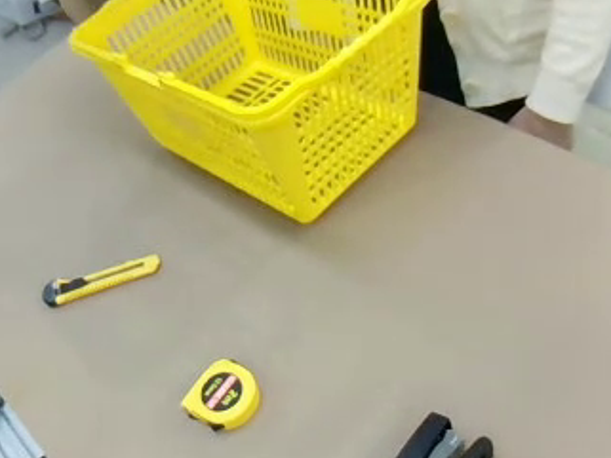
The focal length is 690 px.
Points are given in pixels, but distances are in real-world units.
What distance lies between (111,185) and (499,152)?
0.475 metres

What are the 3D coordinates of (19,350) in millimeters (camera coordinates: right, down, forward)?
(-317, 131, 713)

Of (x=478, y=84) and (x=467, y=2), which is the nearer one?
(x=467, y=2)

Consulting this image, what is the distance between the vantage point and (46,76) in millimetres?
1107

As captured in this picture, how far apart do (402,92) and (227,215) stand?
0.771 feet

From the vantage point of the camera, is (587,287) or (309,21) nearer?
(587,287)

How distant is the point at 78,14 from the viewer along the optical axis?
101.99 inches

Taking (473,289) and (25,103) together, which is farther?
(25,103)

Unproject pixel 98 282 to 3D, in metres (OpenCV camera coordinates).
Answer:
(-0.228, 0.056, 0.736)

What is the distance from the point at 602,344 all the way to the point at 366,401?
213 mm

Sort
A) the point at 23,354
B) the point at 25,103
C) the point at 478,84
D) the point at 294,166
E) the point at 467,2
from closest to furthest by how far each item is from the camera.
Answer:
the point at 294,166 → the point at 23,354 → the point at 467,2 → the point at 478,84 → the point at 25,103

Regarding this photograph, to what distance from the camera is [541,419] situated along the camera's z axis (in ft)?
1.737

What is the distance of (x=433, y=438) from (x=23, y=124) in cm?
81.5

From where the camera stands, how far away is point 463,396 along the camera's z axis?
560 mm

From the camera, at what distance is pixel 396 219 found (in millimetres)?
704

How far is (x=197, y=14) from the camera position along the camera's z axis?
0.856 metres

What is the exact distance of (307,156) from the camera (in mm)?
647

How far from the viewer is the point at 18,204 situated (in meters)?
0.887

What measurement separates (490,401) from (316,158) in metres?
0.276

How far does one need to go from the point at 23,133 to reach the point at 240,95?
0.361 m

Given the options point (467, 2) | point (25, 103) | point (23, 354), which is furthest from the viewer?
point (25, 103)

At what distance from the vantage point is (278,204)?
0.715 metres

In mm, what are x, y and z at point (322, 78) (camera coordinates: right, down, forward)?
(15, -128, 579)
